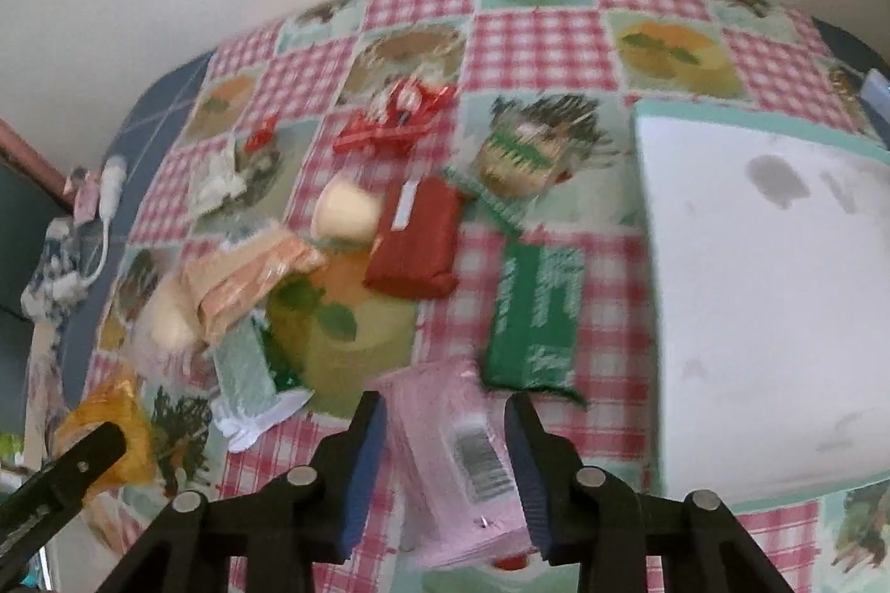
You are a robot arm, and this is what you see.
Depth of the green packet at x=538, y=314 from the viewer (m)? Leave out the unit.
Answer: 0.180
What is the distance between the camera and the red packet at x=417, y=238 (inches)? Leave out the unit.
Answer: 8.3
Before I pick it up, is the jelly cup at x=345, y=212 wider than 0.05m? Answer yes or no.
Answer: No.
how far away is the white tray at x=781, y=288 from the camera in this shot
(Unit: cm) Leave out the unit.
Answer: 16.8
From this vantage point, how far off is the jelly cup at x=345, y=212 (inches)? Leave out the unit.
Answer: 8.9
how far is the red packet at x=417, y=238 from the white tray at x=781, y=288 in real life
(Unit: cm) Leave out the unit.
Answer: 21.9
